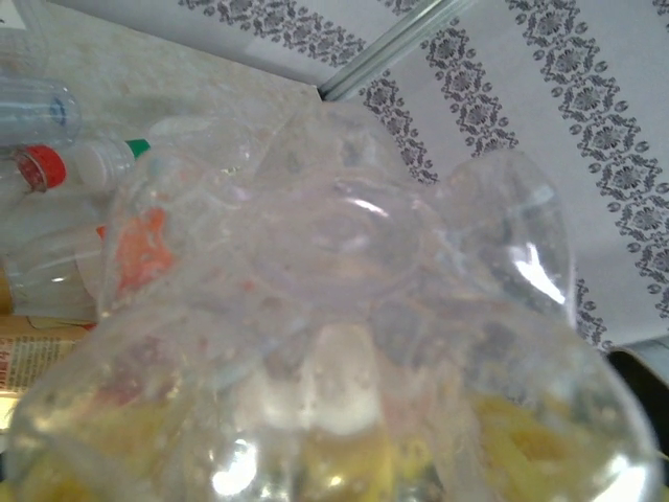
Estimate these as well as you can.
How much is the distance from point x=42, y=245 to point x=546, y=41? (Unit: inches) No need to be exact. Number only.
26
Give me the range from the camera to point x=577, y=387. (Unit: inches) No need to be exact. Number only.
5
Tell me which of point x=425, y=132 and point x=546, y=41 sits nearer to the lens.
point x=546, y=41
